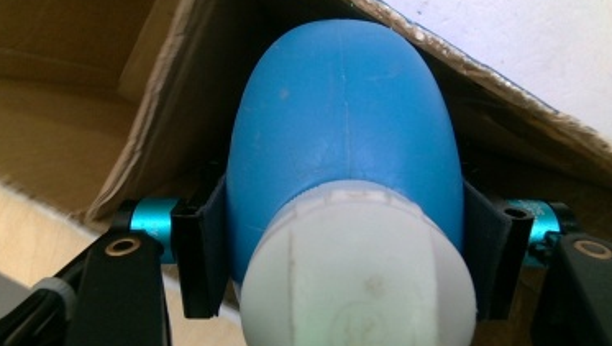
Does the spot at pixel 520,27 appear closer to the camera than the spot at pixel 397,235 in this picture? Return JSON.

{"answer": false}

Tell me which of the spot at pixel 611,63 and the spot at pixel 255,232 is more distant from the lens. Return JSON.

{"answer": "spot at pixel 611,63"}

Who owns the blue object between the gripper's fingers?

I can't tell who owns it from a photo.

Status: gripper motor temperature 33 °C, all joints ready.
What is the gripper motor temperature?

33 °C

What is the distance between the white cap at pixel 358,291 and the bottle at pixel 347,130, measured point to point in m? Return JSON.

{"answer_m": 0.036}

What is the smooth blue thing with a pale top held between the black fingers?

It looks like a plastic bottle.

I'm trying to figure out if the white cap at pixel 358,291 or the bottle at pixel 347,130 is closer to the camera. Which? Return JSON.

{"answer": "white cap"}

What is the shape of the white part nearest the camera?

It is roundish, with a curved outline.

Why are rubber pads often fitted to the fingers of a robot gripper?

They add friction so that held objects are less likely to slip.

